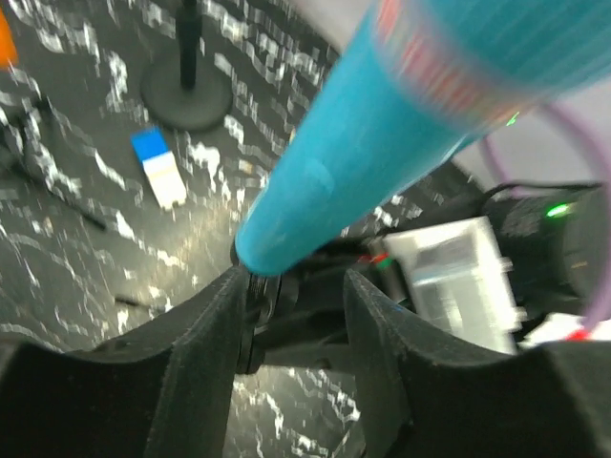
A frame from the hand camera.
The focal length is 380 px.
End to end, the small blue-and-white block at x=158, y=161 spans about 8.5 cm.
The physical width of the small blue-and-white block at x=158, y=161 comes out to 3.2 cm.
The depth at the small blue-and-white block at x=158, y=161 is 39.0 cm.
